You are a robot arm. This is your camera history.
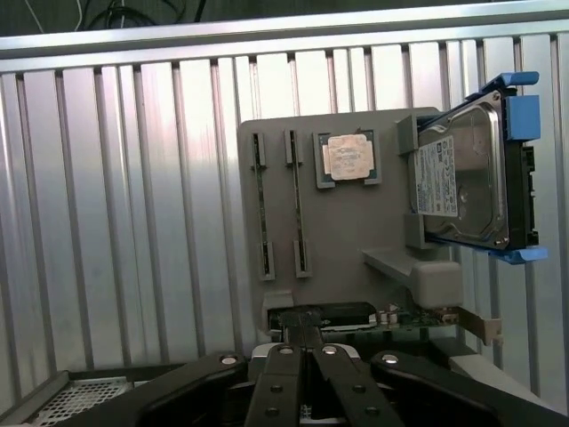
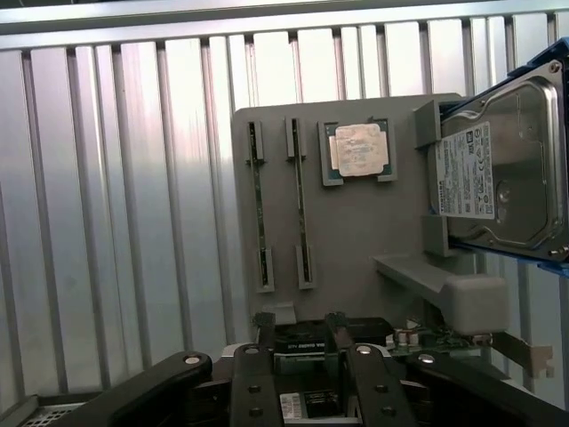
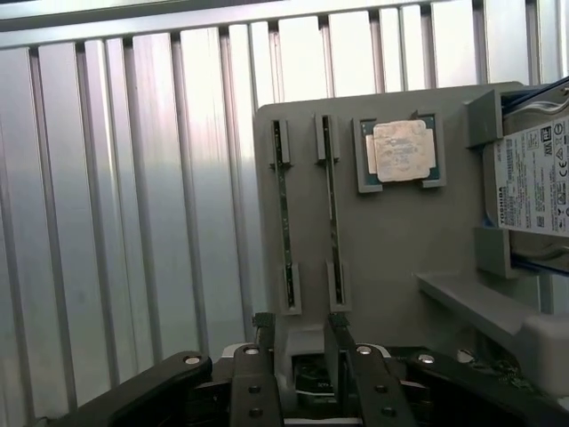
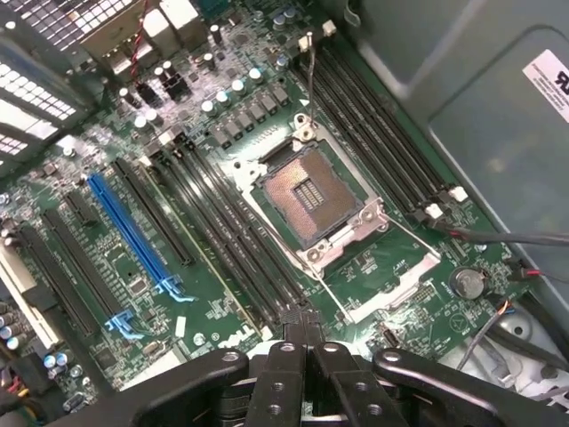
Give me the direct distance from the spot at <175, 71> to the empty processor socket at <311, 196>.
About 5.3 inches.
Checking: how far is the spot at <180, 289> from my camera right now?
Depth: 9.6 inches.
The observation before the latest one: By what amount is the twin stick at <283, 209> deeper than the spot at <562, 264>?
3.0 inches behind.
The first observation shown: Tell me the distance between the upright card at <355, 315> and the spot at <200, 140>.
roughly 9.0 inches
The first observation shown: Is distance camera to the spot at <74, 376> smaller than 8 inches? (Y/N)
N
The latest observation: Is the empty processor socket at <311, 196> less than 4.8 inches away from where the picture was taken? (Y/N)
N
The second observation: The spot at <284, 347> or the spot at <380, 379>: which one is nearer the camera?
The spot at <380, 379> is closer.
